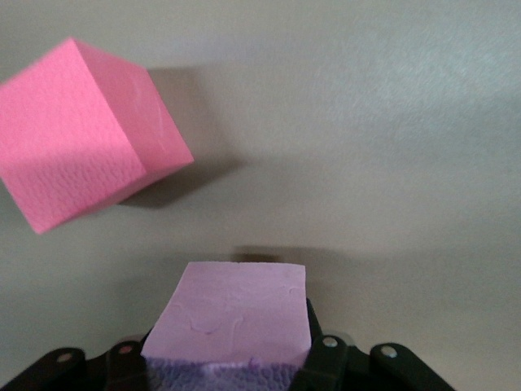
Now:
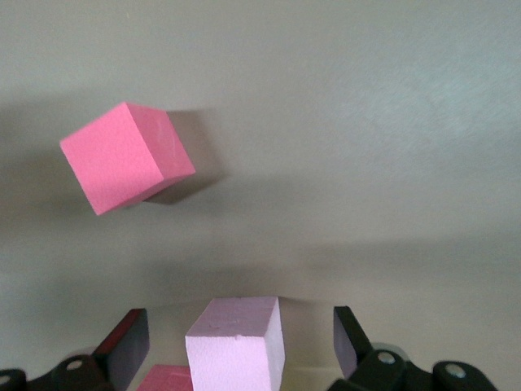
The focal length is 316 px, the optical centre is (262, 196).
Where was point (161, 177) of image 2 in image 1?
[141, 170]
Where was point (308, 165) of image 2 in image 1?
[364, 147]
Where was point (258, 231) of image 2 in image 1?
[289, 245]
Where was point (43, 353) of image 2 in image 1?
out of view
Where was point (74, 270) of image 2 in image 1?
[24, 303]
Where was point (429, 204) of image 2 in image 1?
out of view
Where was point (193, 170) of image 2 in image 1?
[190, 158]
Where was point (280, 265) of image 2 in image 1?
[321, 291]
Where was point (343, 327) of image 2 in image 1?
on the gripper
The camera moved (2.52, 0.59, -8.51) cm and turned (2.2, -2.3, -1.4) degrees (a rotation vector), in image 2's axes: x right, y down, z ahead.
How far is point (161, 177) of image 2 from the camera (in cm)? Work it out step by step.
Same point in image 1: (141, 170)
Lens distortion: small
Without the rotation = (141, 170) rotated by (-2.2, 2.3, 1.4) degrees = (156, 180)
Parallax in x = 156 − 161 = -5 px, too small to triangulate
Depth ≈ 21.3 cm
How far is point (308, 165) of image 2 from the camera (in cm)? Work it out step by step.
Same point in image 1: (364, 147)
Lens distortion: small
Without the rotation = (364, 147) rotated by (-2.2, 2.3, 1.4) degrees = (379, 161)
Parallax in x = 379 − 308 = 71 px
Pixels from centre = 379 − 262 = 117 px
Depth = (focal length × move right − pixels from centre × move ahead) / parallax = (316 × 2.52 − 117 × (-8.51)) / 71 = (796.32 − (-995.67)) / 71 = 1791.99 / 71 = 25.2 cm
